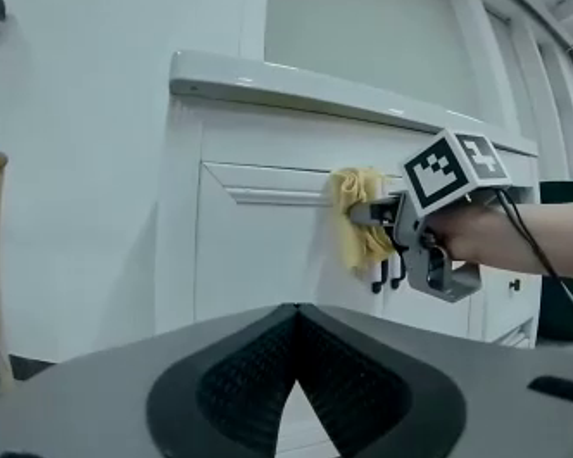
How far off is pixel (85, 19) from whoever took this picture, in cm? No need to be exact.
about 62 centimeters

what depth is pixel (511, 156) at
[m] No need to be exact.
about 0.55 meters

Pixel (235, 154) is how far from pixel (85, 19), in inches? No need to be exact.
about 38 inches

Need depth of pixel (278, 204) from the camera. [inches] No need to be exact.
about 14 inches

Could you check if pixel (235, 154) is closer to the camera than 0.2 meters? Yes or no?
no

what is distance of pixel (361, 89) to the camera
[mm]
about 360 millimeters

